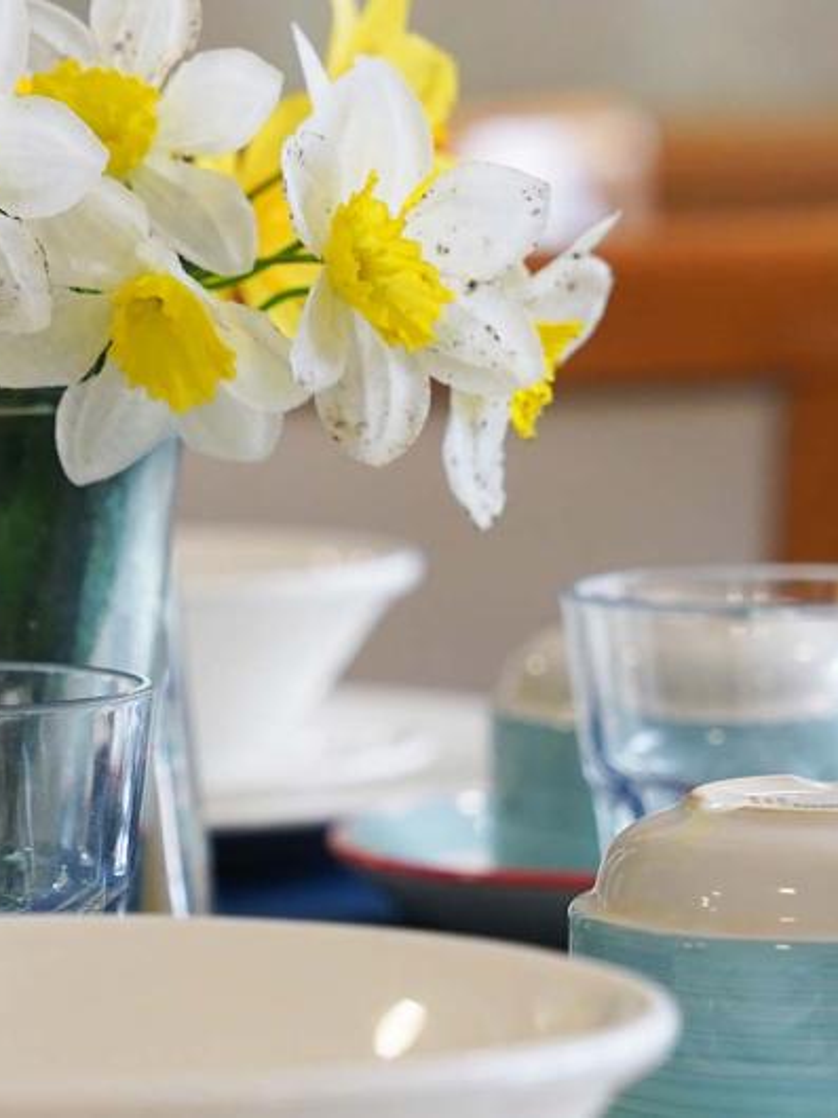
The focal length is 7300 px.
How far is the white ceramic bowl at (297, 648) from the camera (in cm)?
168.2
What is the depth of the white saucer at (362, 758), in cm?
173.3
